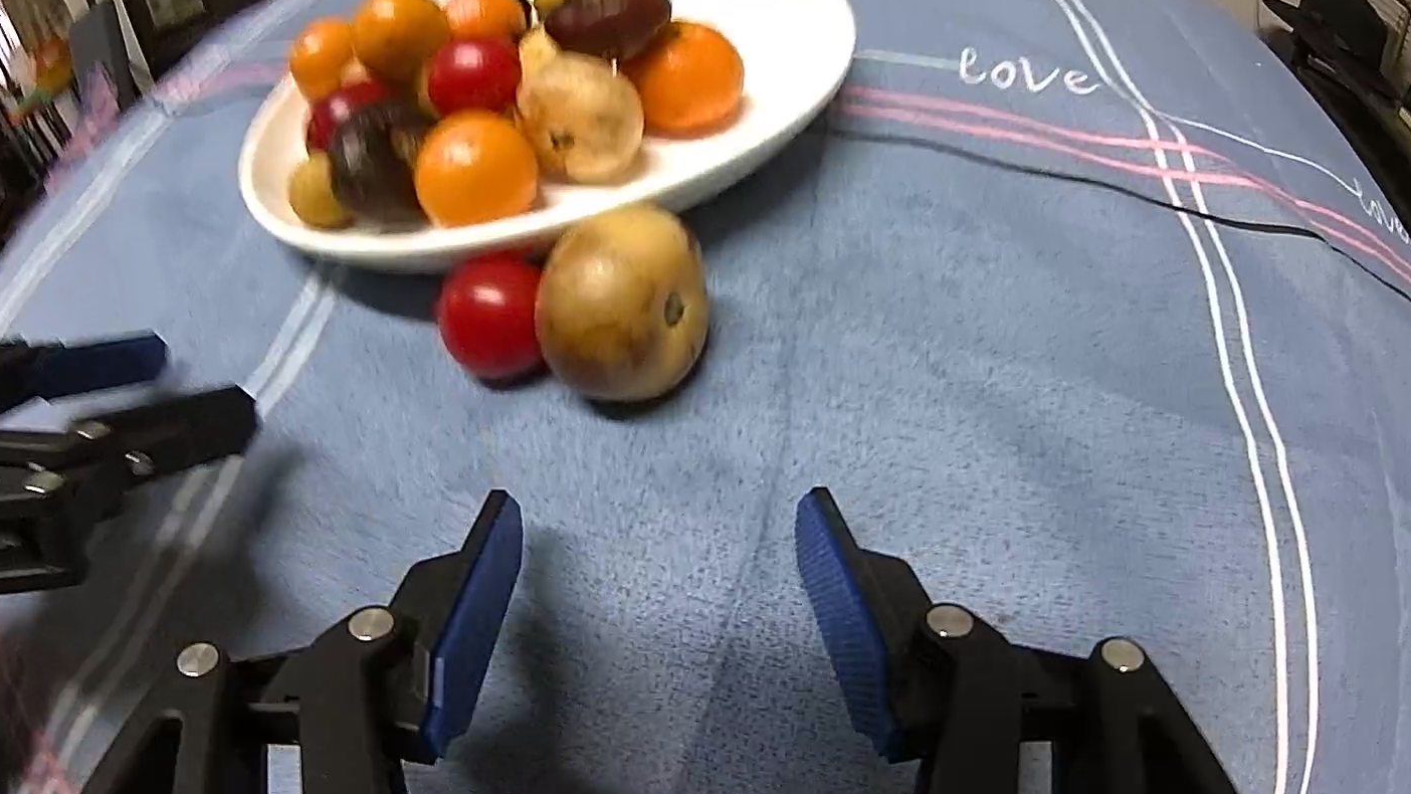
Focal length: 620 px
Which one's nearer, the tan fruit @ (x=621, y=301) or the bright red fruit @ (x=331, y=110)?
tan fruit
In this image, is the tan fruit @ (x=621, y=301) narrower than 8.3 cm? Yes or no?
Yes
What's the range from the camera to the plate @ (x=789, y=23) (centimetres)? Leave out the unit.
23.3
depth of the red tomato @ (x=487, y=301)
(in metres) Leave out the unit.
0.146
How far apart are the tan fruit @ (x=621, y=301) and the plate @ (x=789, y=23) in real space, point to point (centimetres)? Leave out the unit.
17.7
